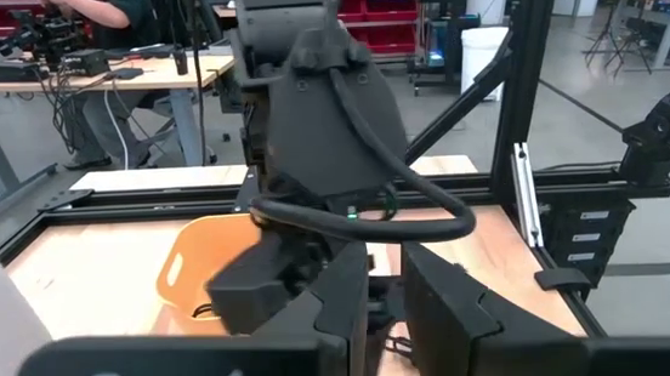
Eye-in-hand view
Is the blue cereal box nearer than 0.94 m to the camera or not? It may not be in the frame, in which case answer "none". none
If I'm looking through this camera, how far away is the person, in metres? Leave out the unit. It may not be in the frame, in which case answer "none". 1.89
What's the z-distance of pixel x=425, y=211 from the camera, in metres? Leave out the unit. 0.62
